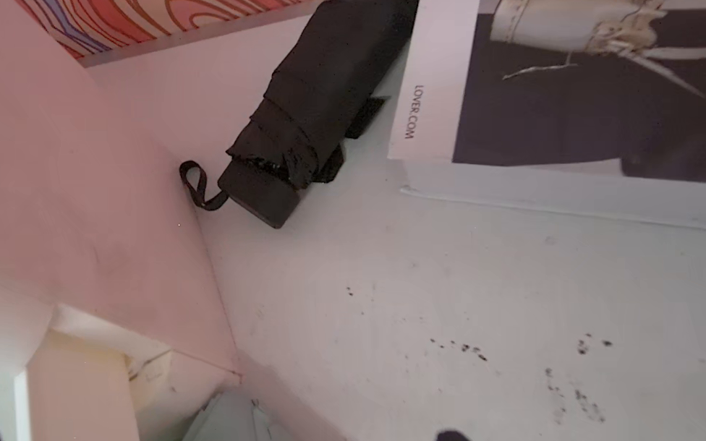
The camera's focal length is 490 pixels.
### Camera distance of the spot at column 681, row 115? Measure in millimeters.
Approximately 249 mm.

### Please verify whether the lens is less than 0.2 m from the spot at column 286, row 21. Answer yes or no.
No.

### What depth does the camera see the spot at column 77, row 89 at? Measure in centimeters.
Approximately 23.7 cm.

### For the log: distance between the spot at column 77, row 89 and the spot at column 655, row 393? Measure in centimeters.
Approximately 30.2 cm.

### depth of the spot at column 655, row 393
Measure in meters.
Approximately 0.249 m.

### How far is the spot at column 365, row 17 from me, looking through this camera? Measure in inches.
Approximately 12.4 in.

